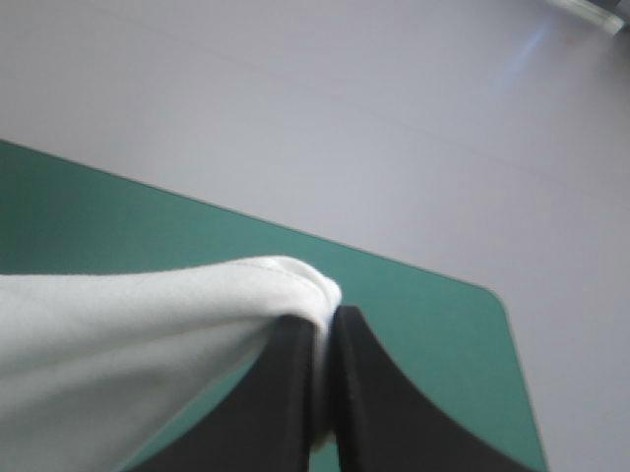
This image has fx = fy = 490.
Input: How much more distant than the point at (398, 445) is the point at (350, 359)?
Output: Seen from the camera, the point at (350, 359) lies further off than the point at (398, 445) by about 27 mm.
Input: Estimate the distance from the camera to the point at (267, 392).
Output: In camera coordinates, the point at (267, 392) has a depth of 80 mm.
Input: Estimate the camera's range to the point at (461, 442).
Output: The camera is separated from the point at (461, 442) by 66 mm.
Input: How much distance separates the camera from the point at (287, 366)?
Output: The distance from the camera to the point at (287, 366) is 89 mm.
